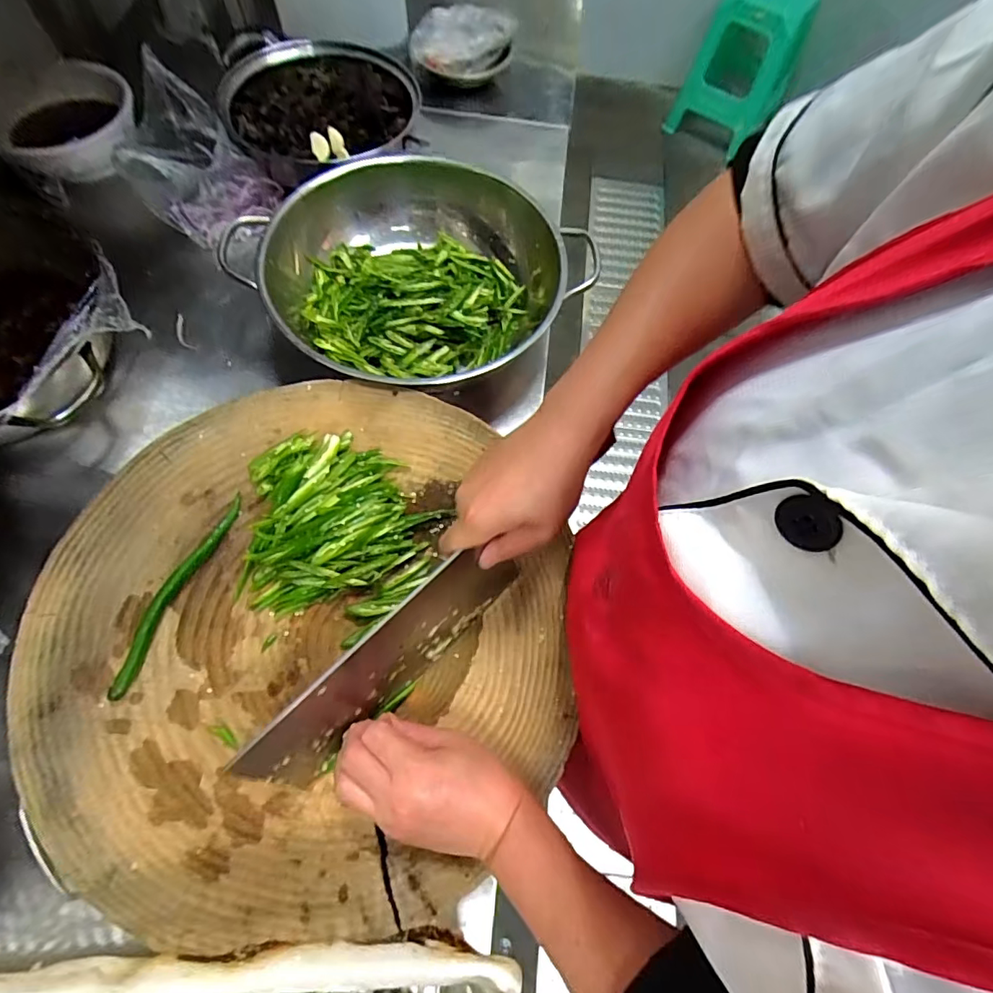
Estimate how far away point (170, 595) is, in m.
0.407
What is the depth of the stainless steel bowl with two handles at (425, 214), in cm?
59.6
